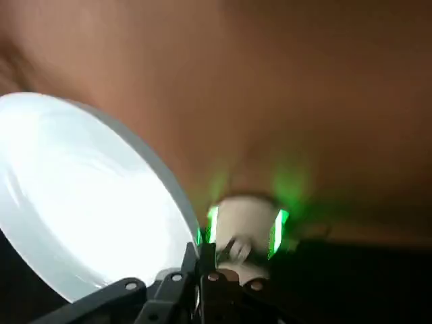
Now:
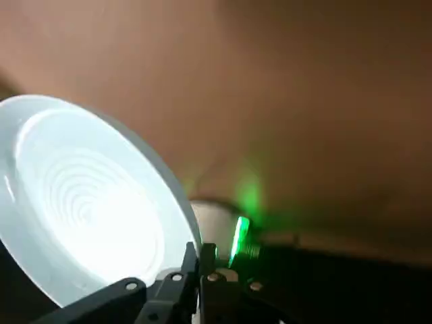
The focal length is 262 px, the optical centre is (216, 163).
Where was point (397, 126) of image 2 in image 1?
out of view
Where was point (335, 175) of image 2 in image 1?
[394, 155]
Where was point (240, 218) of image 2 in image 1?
[281, 211]
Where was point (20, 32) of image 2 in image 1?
[97, 9]
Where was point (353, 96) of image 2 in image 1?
out of view
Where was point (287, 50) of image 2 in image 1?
[391, 19]
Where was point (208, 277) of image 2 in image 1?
on the gripper
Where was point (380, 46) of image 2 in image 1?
out of view
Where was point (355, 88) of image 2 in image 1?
out of view
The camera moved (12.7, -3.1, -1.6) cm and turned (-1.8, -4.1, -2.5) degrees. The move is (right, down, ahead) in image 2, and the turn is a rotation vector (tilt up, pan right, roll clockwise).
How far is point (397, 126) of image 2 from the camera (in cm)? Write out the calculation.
In image 1: out of view, so can't triangulate
Depth: about 30.0 cm
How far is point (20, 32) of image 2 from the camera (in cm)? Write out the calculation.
In image 1: (97, 9)
Lens distortion: small
Without the rotation = (97, 9) rotated by (1.8, 4.1, 2.5) degrees = (124, -2)
Disparity in x = 124 - 20 = 104 px
Pixels from centre = 124 - 216 = -92 px
Depth = (focal length * move right - pixels from centre * move ahead) / disparity = (262 * 12.7 - (-92) * (-1.6)) / 104 = (3327.4 - 147.2) / 104 = 3180.2 / 104 = 30.6 cm
